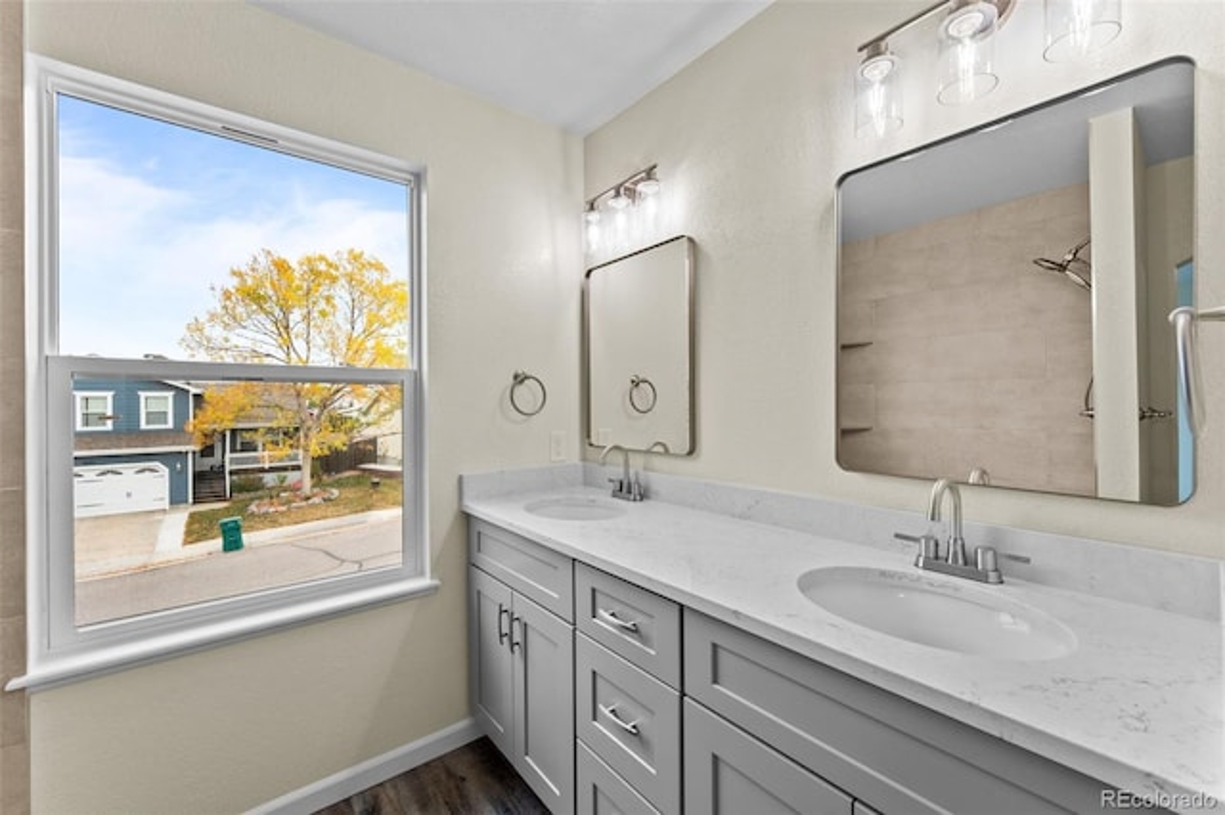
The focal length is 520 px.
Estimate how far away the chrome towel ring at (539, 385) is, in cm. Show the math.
Edge pixels: (523, 370), (523, 417)
Physical size ≈ 19.7 cm
Size in the image = 417 - 370 = 47 px
Distance = focal length × physical size / size in the image = 520 × 19.7 / 47 = 218.0 cm
